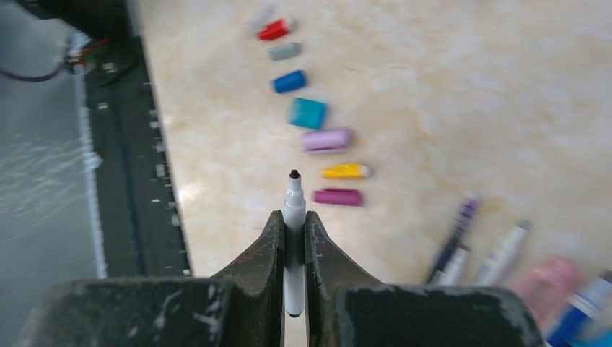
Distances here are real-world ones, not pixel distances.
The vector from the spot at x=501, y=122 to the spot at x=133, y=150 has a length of 39.5cm.
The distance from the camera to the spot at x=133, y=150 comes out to 38.7cm.
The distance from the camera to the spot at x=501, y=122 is 23.5cm.
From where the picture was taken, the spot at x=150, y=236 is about 35.1cm away.
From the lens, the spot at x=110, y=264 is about 36.4cm away.
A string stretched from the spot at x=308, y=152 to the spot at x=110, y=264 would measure 27.4cm.
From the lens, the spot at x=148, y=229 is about 35.4cm away.
